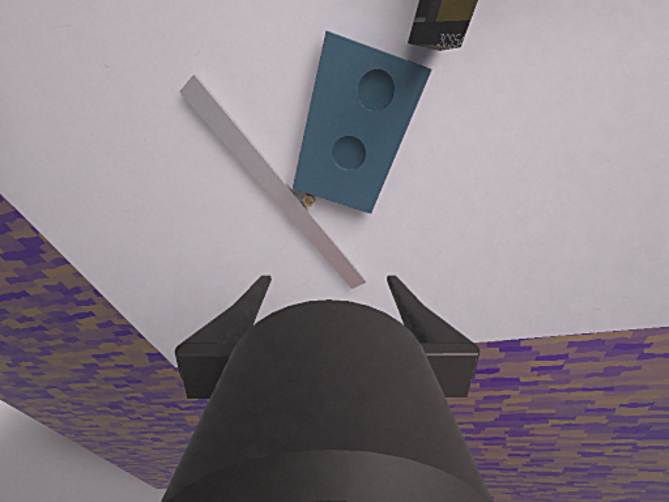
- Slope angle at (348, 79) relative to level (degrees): 0
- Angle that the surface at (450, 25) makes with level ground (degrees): 67
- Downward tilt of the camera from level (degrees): 55
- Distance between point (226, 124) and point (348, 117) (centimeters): 9
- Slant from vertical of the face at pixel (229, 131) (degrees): 89
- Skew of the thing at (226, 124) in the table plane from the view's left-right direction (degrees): 54
